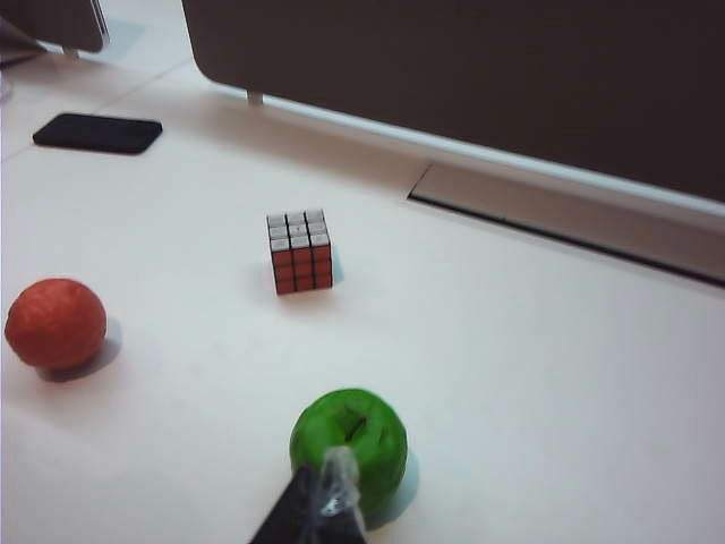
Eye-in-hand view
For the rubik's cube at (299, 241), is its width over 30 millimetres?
yep
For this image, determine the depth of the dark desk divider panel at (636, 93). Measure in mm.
~581 millimetres
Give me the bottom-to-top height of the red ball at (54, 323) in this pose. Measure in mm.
~76 millimetres
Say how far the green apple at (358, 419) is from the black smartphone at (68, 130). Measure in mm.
~644 millimetres
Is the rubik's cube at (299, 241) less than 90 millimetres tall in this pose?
yep
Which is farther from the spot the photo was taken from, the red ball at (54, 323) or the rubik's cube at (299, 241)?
the rubik's cube
